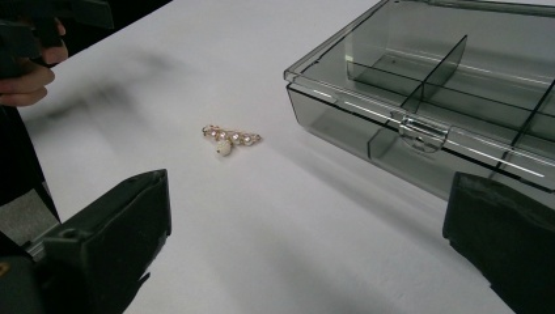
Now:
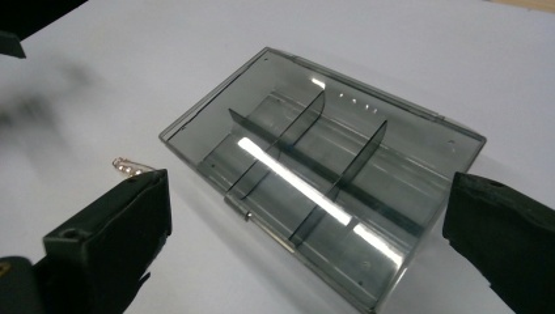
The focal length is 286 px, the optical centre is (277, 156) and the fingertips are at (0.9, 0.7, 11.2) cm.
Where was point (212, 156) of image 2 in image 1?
[324, 119]
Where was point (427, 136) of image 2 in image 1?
out of view
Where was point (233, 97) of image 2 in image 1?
[356, 45]
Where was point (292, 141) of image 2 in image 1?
[428, 95]
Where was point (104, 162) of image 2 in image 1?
[189, 133]
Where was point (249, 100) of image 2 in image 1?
[366, 56]
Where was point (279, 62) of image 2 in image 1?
[408, 8]
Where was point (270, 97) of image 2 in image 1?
[385, 58]
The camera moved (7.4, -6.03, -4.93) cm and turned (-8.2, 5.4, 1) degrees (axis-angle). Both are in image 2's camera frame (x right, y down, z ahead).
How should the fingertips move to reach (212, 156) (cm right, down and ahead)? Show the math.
Same point in image 1: (324, 119)
Lens distortion: small
Without the rotation = (324, 119) rotated by (8.2, -5.4, -1) degrees = (297, 76)
Disparity in x = 297 - 212 = 85 px
Pixels from centre = 297 - 277 = 20 px
Depth = (focal length · move right - pixels from centre · move ahead) / disparity = (286 · 7.4 - 20 · (-4.93)) / 85 = (2116.4 - (-98.6)) / 85 = 2215 / 85 = 26.1 cm
Right of the camera = (x - centre x) · depth / focal length = (212 - 277) · 26.1 / 286 = -5.9 cm
Down from the camera = (y - centre y) · depth / focal length = (156 - 156) · 26.1 / 286 = 0.0 cm
Offset = (right, down, depth) - fingertips = (-5.9, 0.0, 26.1) - (0.9, 0.7, 11.2) = (-6.8, -0.7, 14.9) cm
Would the fingertips close on that exact spot? no
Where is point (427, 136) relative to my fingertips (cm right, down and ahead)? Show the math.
Same point in image 1: out of view, so can't triangulate
Depth ≈ 22.6 cm
Right of the camera = (x - centre x) · depth / focal length = (427 - 277) · 22.6 / 286 = 11.9 cm
Down from the camera = (y - centre y) · depth / focal length = (136 - 156) · 22.6 / 286 = -1.6 cm
Offset = (right, down, depth) - fingertips = (11.9, -1.6, 22.6) - (0.9, 0.7, 11.2) = (11.0, -2.3, 11.4) cm
Would the fingertips close on that exact spot? no
